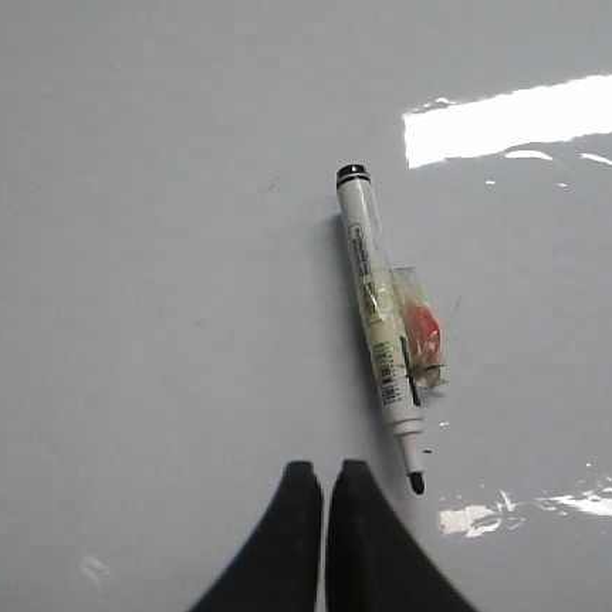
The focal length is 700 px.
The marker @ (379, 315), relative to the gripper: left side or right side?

For the marker @ (379, 315), it's right.

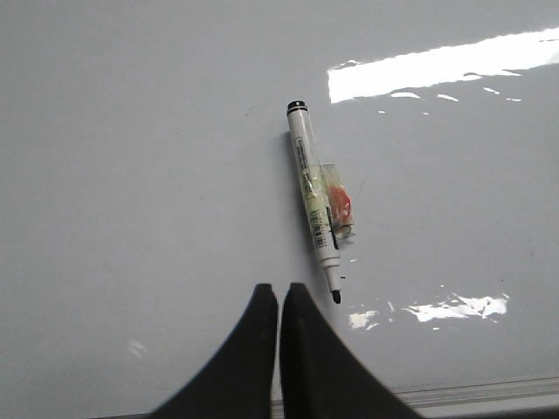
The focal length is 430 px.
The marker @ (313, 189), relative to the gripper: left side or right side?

For the marker @ (313, 189), it's right.

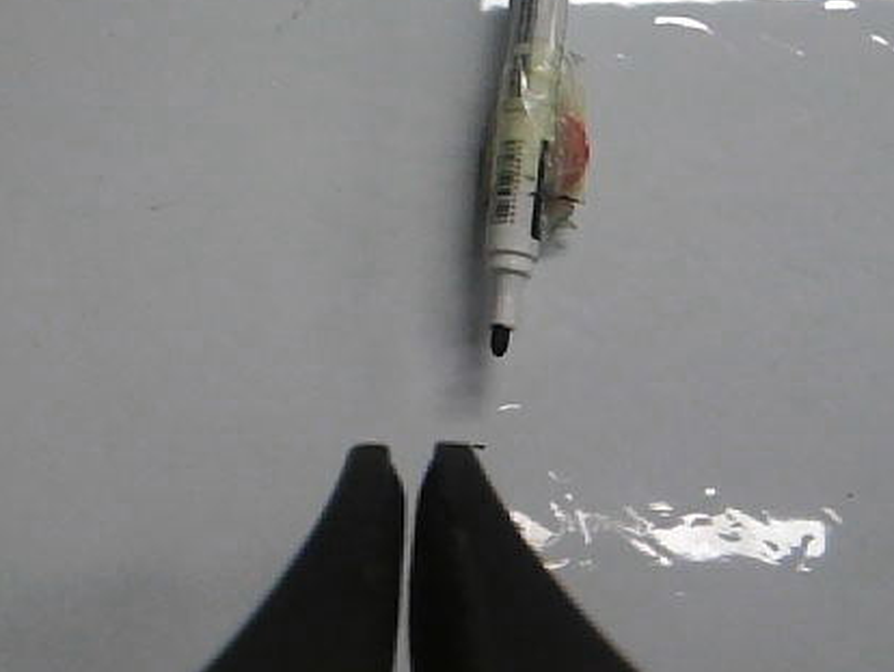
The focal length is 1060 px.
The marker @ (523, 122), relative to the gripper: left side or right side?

For the marker @ (523, 122), it's right.

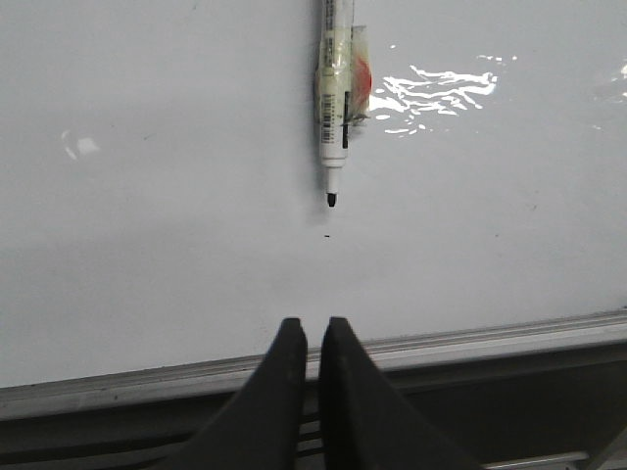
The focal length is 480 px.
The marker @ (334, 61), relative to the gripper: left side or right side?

For the marker @ (334, 61), it's right.

